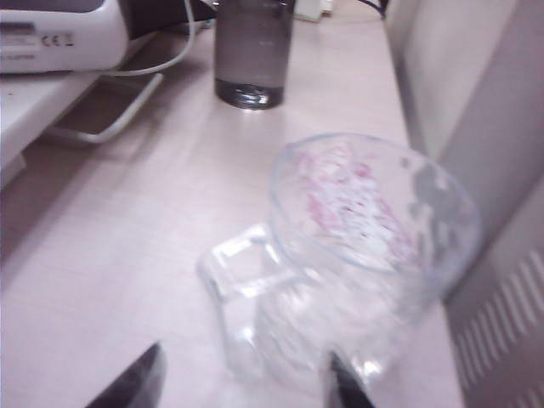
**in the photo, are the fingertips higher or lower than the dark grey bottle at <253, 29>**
Lower.

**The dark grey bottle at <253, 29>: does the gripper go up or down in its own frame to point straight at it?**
Up.

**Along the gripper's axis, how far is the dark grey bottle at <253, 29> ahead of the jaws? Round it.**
Around 11 inches.

